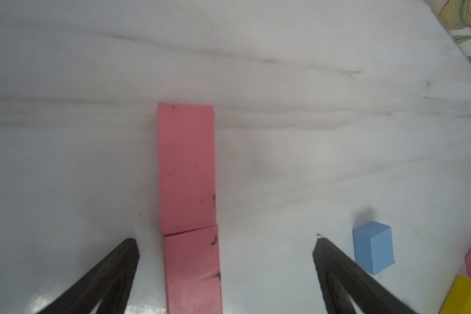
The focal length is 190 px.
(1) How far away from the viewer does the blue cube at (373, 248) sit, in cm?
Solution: 15.0 centimetres.
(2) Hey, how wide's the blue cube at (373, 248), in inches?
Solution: 1.2 inches.
